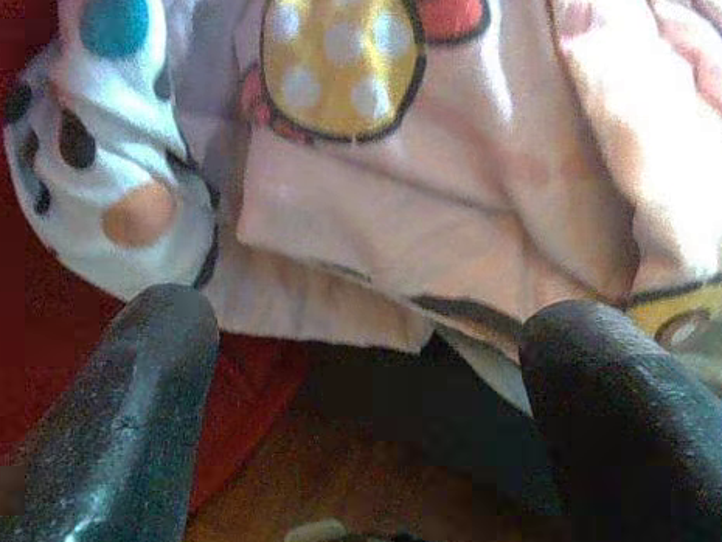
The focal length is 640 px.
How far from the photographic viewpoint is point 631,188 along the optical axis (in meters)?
0.18

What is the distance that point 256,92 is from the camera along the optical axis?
0.20 m

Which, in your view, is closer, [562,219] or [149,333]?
[149,333]

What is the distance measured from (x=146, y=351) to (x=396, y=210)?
0.14 metres

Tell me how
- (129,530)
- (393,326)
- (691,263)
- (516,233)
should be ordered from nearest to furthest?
(129,530)
(691,263)
(516,233)
(393,326)

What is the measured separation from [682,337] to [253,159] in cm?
14.5

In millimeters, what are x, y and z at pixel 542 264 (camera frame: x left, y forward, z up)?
(-59, 207, 2)

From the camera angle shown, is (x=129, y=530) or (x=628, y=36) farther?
(x=628, y=36)

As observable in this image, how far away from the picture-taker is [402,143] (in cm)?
19.9

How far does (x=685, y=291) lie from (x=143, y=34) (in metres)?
0.17

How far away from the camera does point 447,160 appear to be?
200 mm

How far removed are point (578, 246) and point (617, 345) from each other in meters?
0.12

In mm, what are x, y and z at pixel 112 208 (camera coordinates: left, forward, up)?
(80, 194, 20)

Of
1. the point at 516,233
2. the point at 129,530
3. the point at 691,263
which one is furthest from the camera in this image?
the point at 516,233

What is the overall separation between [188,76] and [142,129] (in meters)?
0.03

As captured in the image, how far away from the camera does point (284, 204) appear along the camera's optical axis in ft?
0.68

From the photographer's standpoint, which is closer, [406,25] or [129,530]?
[129,530]

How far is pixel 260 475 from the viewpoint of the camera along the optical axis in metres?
0.50

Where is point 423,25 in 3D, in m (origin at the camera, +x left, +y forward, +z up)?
(-0.019, 0.194, 0.075)

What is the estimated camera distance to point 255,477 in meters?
0.50

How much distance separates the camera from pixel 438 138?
198 mm

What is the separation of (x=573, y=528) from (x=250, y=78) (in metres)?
0.17

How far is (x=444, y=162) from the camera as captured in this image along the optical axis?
0.20 m
